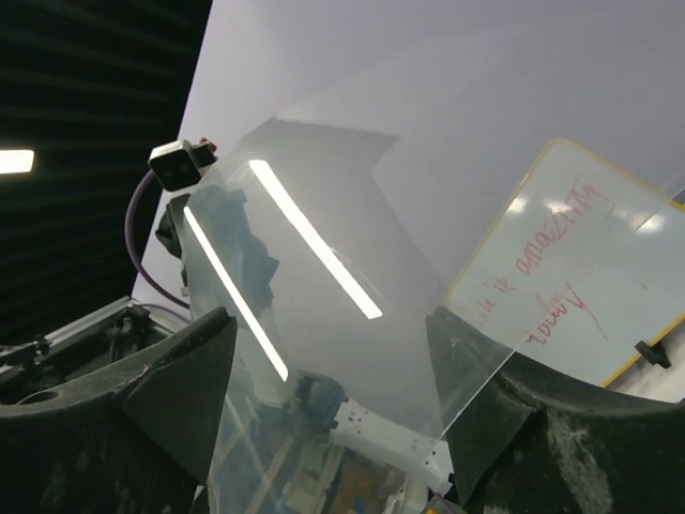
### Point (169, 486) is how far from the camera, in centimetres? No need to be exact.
10 centimetres

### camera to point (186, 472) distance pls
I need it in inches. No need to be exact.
4 inches

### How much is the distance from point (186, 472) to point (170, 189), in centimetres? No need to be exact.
37 centimetres

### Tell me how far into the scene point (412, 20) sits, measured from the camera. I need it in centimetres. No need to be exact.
74 centimetres

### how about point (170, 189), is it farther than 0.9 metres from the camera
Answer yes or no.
no

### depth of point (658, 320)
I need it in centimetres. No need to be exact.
54 centimetres

